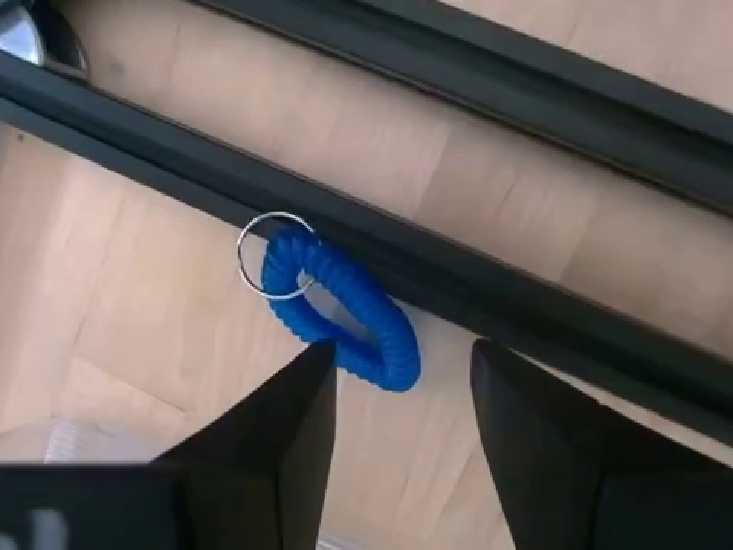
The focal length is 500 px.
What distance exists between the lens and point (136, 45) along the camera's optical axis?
0.150 metres

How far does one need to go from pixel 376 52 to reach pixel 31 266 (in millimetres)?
138

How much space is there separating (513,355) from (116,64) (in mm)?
145

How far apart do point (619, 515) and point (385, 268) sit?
0.289ft

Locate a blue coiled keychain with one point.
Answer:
(339,312)

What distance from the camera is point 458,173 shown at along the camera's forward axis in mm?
142

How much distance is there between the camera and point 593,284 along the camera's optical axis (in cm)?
14.0

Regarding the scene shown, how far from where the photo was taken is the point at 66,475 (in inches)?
1.37

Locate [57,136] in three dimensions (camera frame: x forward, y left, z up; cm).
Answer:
(14.9, 9.3, 4.2)

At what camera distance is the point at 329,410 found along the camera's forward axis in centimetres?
8.7

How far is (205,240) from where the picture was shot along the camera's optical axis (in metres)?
0.160

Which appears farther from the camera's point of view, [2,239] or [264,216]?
[2,239]

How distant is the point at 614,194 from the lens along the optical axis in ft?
0.445

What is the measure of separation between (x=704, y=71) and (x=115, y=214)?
17.4 centimetres

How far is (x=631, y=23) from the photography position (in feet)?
0.395

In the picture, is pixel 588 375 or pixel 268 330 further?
pixel 268 330

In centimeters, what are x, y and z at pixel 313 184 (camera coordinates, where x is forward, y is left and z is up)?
(13.9, 1.5, 2.5)

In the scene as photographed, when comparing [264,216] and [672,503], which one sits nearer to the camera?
[672,503]
